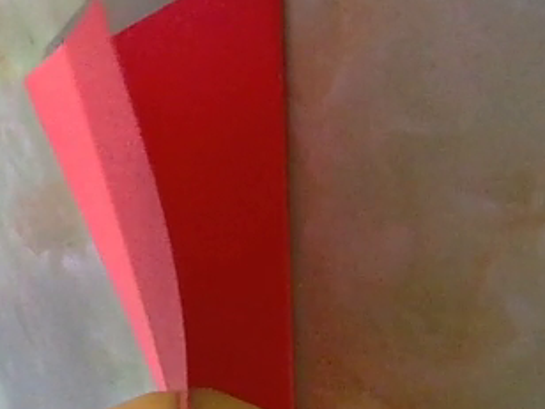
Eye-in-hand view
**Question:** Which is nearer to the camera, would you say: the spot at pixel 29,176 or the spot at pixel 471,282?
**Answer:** The spot at pixel 471,282.

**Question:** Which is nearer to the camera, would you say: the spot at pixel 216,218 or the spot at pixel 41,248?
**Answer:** The spot at pixel 216,218.

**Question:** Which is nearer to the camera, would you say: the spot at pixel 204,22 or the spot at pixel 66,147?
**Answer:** The spot at pixel 204,22.

